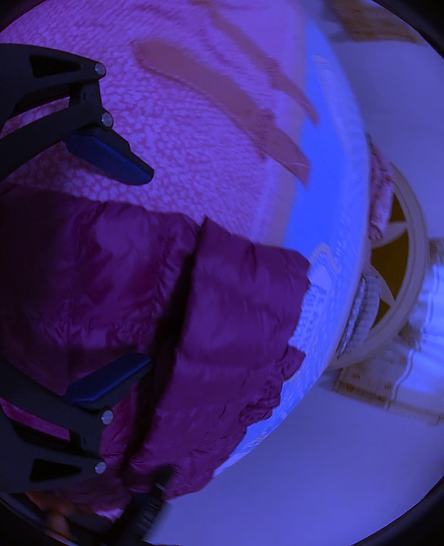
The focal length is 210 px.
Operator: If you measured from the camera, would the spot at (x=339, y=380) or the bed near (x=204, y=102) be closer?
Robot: the bed near (x=204, y=102)
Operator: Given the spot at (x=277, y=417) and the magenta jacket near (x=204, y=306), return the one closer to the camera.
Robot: the magenta jacket near (x=204, y=306)
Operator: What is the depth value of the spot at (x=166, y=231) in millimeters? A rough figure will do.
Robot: 126 millimeters
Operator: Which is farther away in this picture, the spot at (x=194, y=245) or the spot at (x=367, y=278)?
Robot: the spot at (x=367, y=278)
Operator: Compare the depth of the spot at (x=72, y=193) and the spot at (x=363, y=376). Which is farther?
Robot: the spot at (x=363, y=376)
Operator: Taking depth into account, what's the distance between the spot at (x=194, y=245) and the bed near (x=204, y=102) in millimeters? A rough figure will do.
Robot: 118 millimeters
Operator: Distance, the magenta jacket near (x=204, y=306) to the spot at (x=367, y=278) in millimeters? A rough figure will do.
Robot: 1446 millimeters
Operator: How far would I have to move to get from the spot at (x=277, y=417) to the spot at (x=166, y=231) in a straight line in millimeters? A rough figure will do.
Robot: 754 millimeters
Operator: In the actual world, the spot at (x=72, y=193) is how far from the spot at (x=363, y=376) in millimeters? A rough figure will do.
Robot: 1960 millimeters
